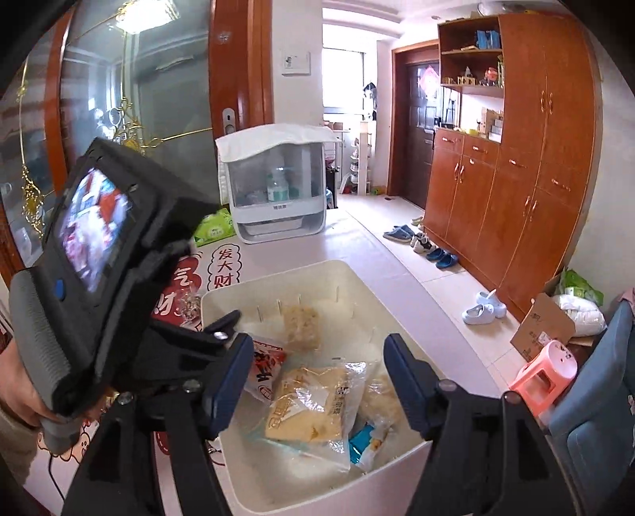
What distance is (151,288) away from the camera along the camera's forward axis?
0.08 m

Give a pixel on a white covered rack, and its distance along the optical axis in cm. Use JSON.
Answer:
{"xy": [278, 183], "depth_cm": 57.6}

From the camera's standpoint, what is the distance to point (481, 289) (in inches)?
61.49

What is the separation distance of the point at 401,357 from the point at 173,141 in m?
0.83

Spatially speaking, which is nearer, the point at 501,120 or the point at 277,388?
the point at 277,388

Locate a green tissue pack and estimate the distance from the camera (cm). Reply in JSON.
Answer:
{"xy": [214, 228], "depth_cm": 64.4}

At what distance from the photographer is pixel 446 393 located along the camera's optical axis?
0.07 m

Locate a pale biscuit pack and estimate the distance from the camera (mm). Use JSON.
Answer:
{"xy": [302, 326], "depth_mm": 369}

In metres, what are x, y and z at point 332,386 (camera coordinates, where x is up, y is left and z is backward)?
(-0.135, -0.017, -0.268)

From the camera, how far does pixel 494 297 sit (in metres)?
1.35

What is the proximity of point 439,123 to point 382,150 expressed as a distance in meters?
0.96

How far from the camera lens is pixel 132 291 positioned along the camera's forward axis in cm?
6.9

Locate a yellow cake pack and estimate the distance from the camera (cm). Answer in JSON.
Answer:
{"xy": [314, 401], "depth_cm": 25.2}

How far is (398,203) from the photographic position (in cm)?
296.7

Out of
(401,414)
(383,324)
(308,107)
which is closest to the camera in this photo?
(401,414)

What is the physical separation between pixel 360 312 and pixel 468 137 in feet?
5.92

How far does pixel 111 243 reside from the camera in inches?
2.60

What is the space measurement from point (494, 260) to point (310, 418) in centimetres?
179.2

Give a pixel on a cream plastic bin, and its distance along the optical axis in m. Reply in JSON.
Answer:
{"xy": [222, 302], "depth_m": 0.364}

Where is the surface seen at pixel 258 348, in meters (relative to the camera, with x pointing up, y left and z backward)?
(-0.103, 0.082, -0.315)

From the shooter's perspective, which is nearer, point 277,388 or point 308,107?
point 277,388

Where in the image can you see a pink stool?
[544, 373]

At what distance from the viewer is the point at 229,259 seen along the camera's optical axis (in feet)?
1.93
